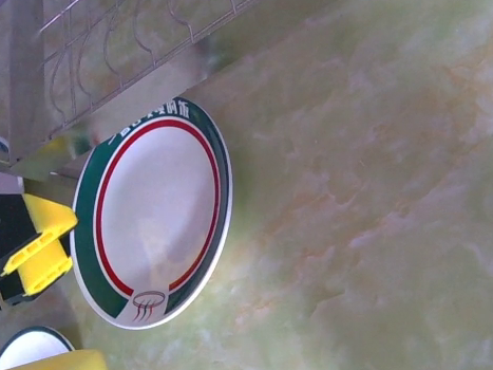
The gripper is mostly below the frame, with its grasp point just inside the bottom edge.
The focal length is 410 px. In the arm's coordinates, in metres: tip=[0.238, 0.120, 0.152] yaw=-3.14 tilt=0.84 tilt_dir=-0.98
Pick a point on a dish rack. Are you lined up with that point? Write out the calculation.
Dish rack: at (117, 30)
Spot straight below the gripper: (450, 326)
Gap right in the image ≈ -0.289 m
Gap up in the image ≈ 0.282 m
Image right, in the arm's axes = (cos(yaw), sin(yaw)) = (cos(-3.14), sin(-3.14)) = (-1.000, -0.002)
Image up, in the arm's axes = (-sin(yaw), cos(yaw)) = (0.002, -1.000)
Move = gap right × image right + gap up × image up = -0.289 × (-1.000, -0.002) + 0.282 × (0.002, -1.000) = (0.290, -0.281) m
New position = tip + move = (0.238, 0.120) + (0.290, -0.281) = (0.528, -0.161) m
Length of the move = √(0.290² + (-0.281)²) = 0.404 m
Lined up (within 0.02 m)? 0.404 ≥ 0.02, so no
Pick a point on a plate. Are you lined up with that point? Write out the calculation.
Plate: at (152, 199)
Spot straight below the gripper: (450, 326)
Gap right in the image ≈ -0.222 m
Gap up in the image ≈ 0.098 m
Image right, in the arm's axes = (cos(yaw), sin(yaw)) = (cos(-3.14), sin(-3.14)) = (-1.000, -0.002)
Image up, in the arm's axes = (-sin(yaw), cos(yaw)) = (0.002, -1.000)
Move = gap right × image right + gap up × image up = -0.222 × (-1.000, -0.002) + 0.098 × (0.002, -1.000) = (0.222, -0.098) m
New position = tip + move = (0.238, 0.120) + (0.222, -0.098) = (0.460, 0.022) m
Length of the move = √(0.222² + (-0.098)²) = 0.243 m
Lined up (within 0.02 m)? 0.243 ≥ 0.02, so no
